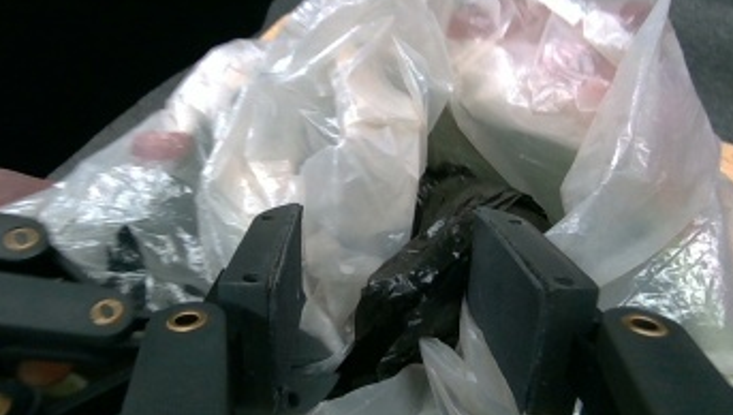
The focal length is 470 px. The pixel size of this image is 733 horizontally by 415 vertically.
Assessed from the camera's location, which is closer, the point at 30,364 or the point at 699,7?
the point at 30,364

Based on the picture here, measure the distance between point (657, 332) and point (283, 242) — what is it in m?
0.059

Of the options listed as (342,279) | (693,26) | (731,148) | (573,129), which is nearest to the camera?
(342,279)

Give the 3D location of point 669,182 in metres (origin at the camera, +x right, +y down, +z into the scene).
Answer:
(0.070, -0.006, 0.109)

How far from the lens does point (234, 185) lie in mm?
118

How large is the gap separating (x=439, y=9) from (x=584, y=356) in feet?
0.423

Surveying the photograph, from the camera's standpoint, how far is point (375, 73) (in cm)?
13.8

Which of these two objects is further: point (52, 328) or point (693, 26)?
point (693, 26)

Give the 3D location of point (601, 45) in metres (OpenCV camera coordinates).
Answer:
(0.070, -0.048, 0.141)

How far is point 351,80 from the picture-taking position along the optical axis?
0.436 ft

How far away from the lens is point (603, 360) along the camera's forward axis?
65 millimetres

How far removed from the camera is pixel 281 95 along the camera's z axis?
5.30 inches

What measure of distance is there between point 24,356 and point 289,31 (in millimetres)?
130

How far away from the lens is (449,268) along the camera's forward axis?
0.334 ft

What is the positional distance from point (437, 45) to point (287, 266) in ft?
0.316

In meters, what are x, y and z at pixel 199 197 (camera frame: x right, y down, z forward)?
(-0.042, -0.002, 0.116)

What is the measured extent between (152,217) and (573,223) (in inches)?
3.85

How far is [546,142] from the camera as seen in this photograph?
125mm

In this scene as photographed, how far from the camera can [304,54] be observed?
0.146 metres

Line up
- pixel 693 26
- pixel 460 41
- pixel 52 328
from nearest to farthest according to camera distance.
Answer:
pixel 52 328 < pixel 460 41 < pixel 693 26

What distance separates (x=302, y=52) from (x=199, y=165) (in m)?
0.050

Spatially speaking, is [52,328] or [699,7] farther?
[699,7]

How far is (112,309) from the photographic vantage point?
6.5 cm
